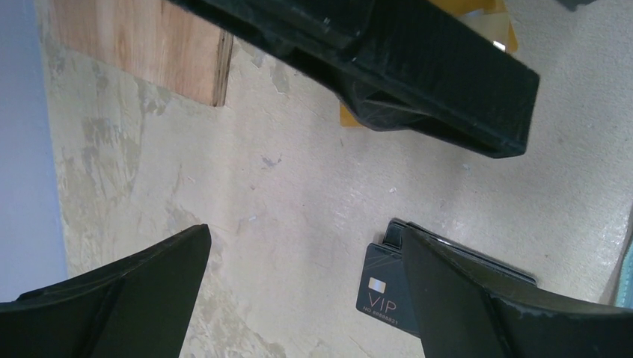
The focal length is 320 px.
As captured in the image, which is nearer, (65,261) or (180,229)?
(180,229)

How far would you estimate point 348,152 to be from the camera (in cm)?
20.9

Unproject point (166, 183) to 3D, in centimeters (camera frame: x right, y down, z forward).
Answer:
(-14.5, 0.4, 31.2)

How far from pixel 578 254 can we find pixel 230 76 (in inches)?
9.55

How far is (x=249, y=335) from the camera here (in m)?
0.308

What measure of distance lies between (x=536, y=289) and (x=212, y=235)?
267 mm

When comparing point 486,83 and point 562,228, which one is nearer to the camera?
point 486,83

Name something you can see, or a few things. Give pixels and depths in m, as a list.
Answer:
- dark cards [384,288]: 0.209 m

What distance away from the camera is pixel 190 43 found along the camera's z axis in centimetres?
23.5

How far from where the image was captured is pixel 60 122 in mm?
384

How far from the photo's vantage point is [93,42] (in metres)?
0.291

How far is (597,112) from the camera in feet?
0.469

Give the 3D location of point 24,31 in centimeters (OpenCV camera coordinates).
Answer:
(-31.9, -16.1, 35.5)

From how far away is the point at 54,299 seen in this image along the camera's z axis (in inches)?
2.64

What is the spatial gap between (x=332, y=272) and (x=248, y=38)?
0.651ft

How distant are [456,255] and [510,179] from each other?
8.6 cm

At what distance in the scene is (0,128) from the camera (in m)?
0.366

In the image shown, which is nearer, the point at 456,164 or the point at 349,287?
the point at 456,164
